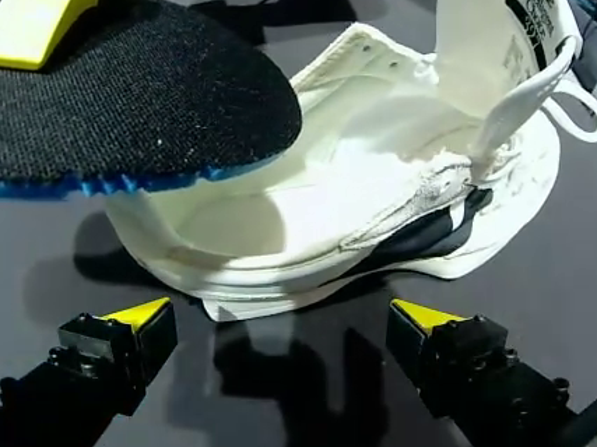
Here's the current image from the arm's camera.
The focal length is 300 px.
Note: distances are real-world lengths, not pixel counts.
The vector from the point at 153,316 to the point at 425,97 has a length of 15.4 cm.
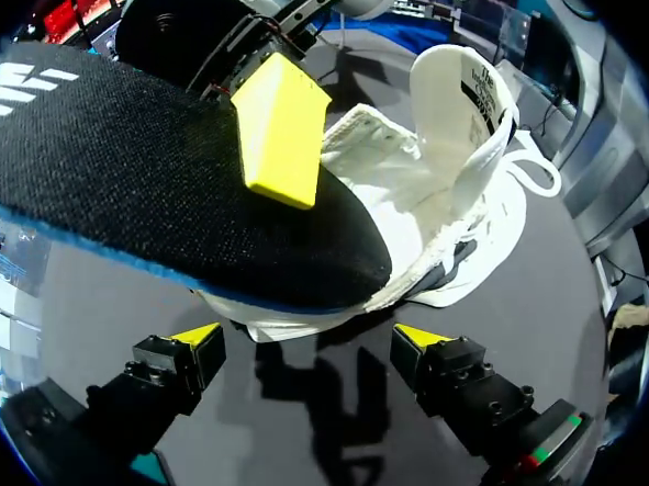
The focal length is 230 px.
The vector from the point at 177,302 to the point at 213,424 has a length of 12.0 cm.
